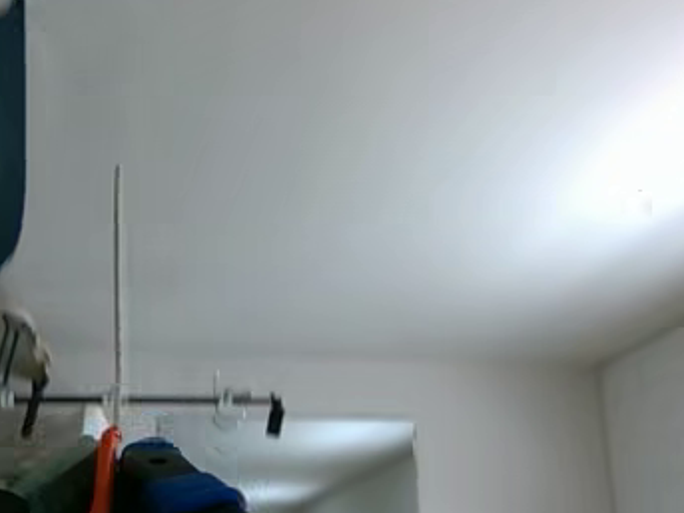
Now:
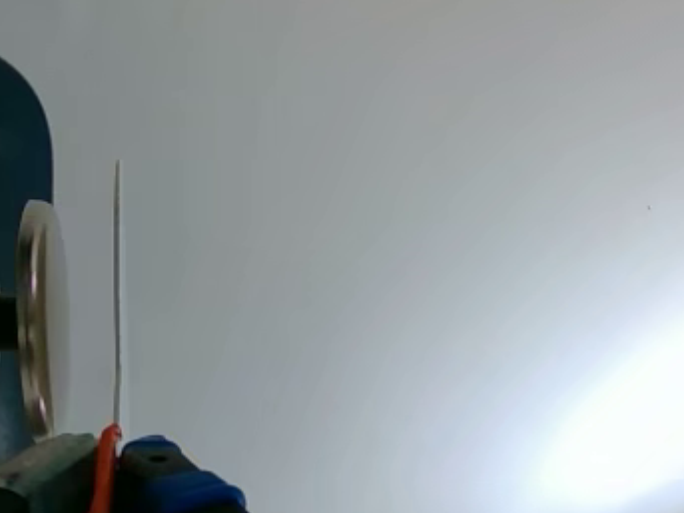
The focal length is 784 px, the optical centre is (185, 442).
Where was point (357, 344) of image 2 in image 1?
[379, 39]
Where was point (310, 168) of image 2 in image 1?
out of view
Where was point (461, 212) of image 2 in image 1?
out of view
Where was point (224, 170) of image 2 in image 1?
out of view
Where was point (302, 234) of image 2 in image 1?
out of view
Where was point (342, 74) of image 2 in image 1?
out of view
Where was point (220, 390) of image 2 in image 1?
[223, 96]
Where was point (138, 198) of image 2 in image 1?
out of view
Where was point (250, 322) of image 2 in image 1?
[258, 10]
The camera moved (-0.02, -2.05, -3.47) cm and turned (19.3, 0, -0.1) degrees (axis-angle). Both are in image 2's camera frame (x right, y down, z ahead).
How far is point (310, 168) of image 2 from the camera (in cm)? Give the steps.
Same point in image 1: out of view, so can't triangulate
Estimated depth ≈ 103.7 cm
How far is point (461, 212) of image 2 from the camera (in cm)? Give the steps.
Same point in image 1: out of view, so can't triangulate
Estimated depth ≈ 109.4 cm
